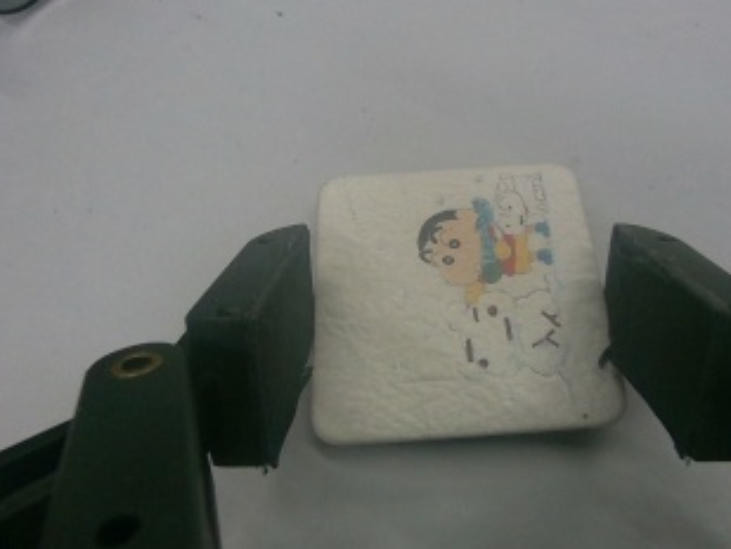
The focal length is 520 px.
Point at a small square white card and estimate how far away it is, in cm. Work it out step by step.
Pixel: (462, 320)
Edges: (315, 313), (601, 294)
Size in the image = sqrt((601 - 315)^2 + (313 - 294)^2) = 287 px
Real size: about 5.1 cm
Distance = focal length * real size / size in the image = 520 * 5.1 / 287 = 9.2 cm
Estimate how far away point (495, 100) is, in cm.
13.9
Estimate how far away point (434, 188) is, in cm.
10.1
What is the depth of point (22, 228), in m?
0.12
